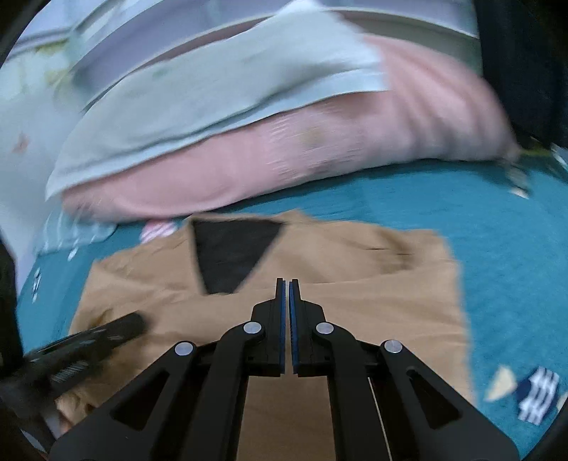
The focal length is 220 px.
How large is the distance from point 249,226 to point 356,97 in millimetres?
226

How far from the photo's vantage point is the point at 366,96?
0.235 metres

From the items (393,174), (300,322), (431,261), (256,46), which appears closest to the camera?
(300,322)

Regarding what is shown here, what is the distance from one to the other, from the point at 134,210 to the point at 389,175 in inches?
18.60

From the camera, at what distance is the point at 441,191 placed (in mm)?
285

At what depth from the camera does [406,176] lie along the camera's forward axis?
12.94 inches

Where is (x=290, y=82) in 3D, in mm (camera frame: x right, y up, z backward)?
(8, 199, -242)

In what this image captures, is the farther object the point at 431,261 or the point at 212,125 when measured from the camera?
the point at 212,125

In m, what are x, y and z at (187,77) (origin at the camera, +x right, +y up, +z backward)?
(-0.171, 0.272, -0.285)

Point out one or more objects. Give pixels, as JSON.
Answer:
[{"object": "bed", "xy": [497, 227]}]

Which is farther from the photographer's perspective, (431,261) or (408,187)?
(408,187)

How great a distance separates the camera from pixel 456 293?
13.2cm

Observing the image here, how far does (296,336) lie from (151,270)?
0.246 metres

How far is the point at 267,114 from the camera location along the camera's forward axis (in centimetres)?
27.9

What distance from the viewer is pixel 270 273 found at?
22.2 centimetres

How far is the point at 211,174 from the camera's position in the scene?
316 mm

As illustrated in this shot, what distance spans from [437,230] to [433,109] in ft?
0.590

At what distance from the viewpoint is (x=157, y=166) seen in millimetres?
318
